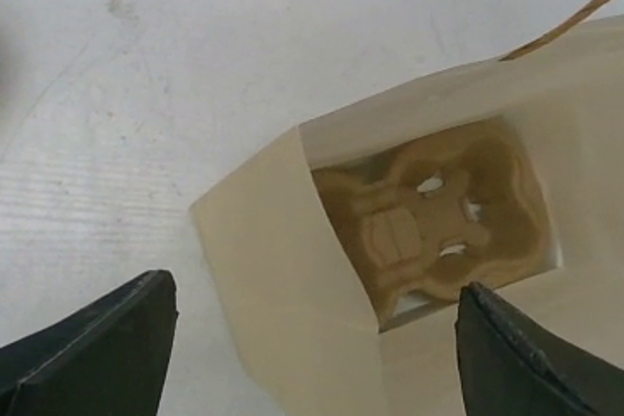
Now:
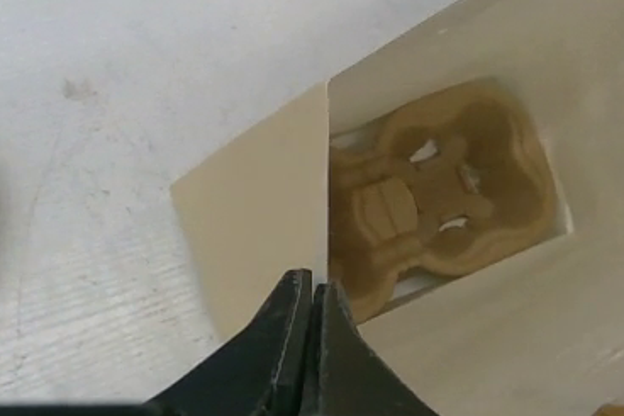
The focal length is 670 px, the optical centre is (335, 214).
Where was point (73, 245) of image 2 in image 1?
[61, 150]
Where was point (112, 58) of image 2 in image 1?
out of view
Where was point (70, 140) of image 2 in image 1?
[96, 51]
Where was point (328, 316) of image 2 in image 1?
on the gripper
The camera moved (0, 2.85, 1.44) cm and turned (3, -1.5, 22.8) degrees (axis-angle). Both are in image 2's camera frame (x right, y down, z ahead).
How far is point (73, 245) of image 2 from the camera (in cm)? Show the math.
In image 1: (61, 150)
Lens distortion: small
Without the rotation = (61, 150) rotated by (-3, 1.5, -22.8) degrees = (84, 291)
Parallax in y = 291 - 245 = 46 px
Pixels from centre = 291 - 214 = 77 px
Depth = (focal length * move down - pixels from centre * move ahead) / parallax = (670 * 2.85 - 77 * 1.44) / 46 = (1909.5 - 110.88) / 46 = 1798.62 / 46 = 39.1 cm
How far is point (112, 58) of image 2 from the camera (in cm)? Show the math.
In image 1: out of view, so can't triangulate
Estimated depth ≈ 41.5 cm
